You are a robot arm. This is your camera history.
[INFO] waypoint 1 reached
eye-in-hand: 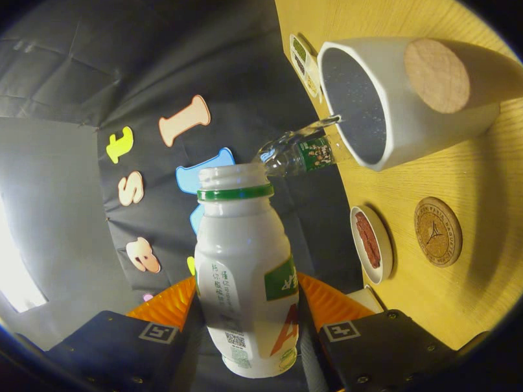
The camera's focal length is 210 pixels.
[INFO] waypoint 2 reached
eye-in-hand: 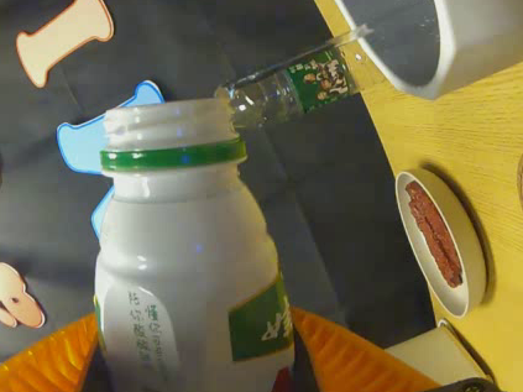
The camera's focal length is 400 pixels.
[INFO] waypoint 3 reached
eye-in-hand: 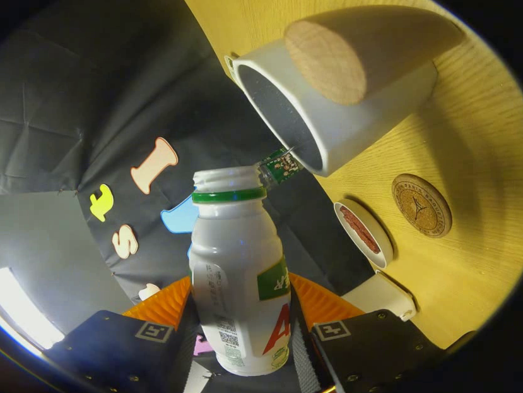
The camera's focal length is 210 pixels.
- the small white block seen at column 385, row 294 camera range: 34.7 centimeters.
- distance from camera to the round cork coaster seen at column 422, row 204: 14.5 centimeters.
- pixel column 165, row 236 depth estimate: 87.2 centimeters.
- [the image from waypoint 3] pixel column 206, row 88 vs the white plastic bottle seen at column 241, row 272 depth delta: 68.9 centimeters.
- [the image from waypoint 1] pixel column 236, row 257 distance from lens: 8.9 centimeters.
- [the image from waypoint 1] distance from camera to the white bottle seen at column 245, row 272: 8.8 centimeters.
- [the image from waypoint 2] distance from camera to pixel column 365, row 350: 10.9 centimeters.
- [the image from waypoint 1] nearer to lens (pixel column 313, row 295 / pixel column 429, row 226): Pixel column 313, row 295.
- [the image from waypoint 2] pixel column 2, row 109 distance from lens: 85.2 centimeters.
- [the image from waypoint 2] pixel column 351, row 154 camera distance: 74.5 centimeters.
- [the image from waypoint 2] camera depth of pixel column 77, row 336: 10.9 centimeters.
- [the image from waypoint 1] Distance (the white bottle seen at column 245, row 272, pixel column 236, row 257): 0.9 centimeters.
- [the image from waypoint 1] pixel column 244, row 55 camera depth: 71.1 centimeters.
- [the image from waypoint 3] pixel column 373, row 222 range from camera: 27.7 centimeters.
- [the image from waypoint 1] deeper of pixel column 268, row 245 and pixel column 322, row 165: Pixel column 322, row 165.
